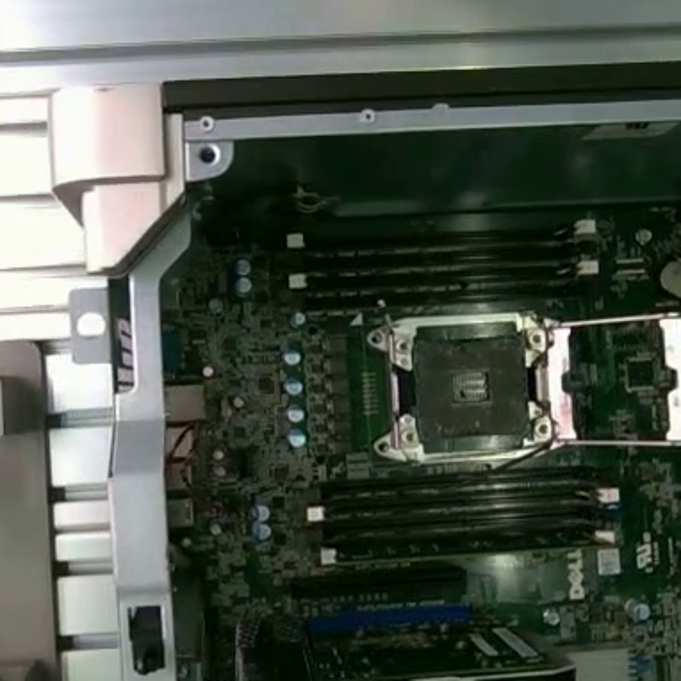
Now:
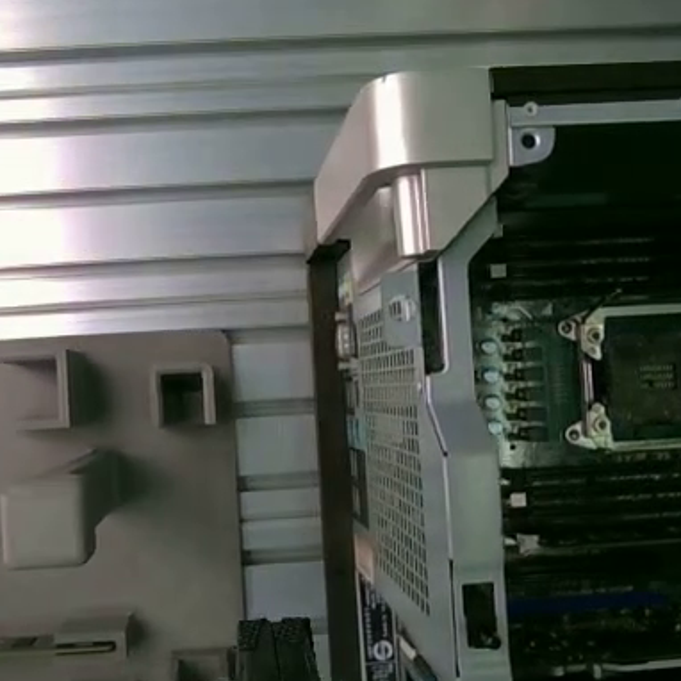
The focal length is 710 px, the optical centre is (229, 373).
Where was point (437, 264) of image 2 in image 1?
[129, 281]
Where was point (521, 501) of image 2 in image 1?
[318, 515]
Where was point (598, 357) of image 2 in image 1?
[409, 368]
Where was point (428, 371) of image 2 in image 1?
[119, 390]
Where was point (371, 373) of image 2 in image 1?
hidden
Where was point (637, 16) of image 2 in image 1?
[459, 22]
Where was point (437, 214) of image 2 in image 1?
[112, 231]
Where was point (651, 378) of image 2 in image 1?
[463, 389]
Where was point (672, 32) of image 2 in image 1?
[495, 39]
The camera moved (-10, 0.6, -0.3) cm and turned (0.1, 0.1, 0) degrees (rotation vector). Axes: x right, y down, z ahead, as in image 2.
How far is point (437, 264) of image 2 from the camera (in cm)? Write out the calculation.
In image 1: (129, 281)
Lens distortion: small
With the camera's turn undone = (129, 281) rotated by (-0.1, -0.1, 0) degrees = (128, 282)
Parallax in x = 128 - 437 = -309 px
Pixels from centre = 128 - 229 = -101 px
Depth = (focal length * move right - pixels from centre * move ahead) / parallax = (710 * (-10) - (-101) * (-0.3)) / (-309) = (-7100 - 30.3) / (-309) = -7130.3 / (-309) = 23.1 cm
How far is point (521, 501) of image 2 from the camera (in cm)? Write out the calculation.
In image 1: (318, 515)
Lens distortion: small
With the camera's turn undone = (318, 515) rotated by (-0.1, -0.1, 0) degrees = (317, 516)
Parallax in x = 317 - 521 = -204 px
Pixels from centre = 317 - 229 = 88 px
Depth = (focal length * move right - pixels from centre * move ahead) / parallax = (710 * (-10) - 88 * (-0.3)) / (-204) = (-7100 - (-26.4)) / (-204) = -7073.6 / (-204) = 34.7 cm
